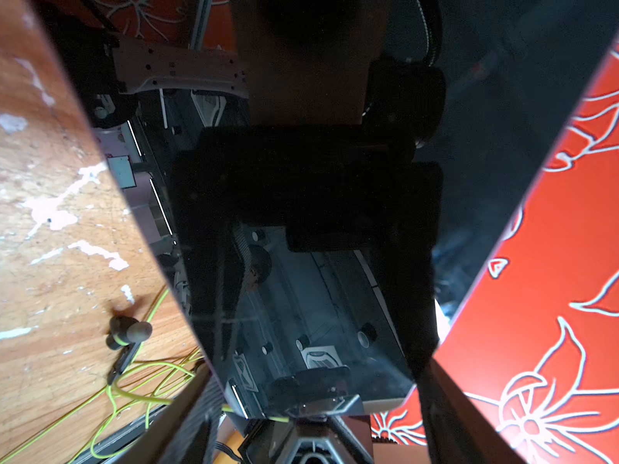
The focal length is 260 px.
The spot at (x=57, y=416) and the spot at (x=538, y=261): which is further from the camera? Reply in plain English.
Of the spot at (x=57, y=416) and the spot at (x=538, y=261), the one sitting further away is the spot at (x=538, y=261).
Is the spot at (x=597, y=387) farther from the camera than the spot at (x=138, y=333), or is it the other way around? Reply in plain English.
Of the two, the spot at (x=597, y=387) and the spot at (x=138, y=333), the farther is the spot at (x=597, y=387).
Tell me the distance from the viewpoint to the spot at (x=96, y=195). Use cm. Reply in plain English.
From where the picture was taken, the spot at (x=96, y=195) is about 11.4 cm away.
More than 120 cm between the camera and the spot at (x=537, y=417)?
No.
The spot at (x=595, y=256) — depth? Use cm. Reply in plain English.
As far as I can tell, the spot at (x=595, y=256) is 45.4 cm from the camera.
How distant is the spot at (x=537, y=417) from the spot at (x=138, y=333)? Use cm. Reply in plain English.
The Euclidean distance from the spot at (x=138, y=333) to the spot at (x=537, y=417) measures 67.9 cm.
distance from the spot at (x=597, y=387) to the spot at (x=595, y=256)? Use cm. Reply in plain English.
The estimated distance from the spot at (x=595, y=256) to the spot at (x=597, y=387) is 21.6 cm.
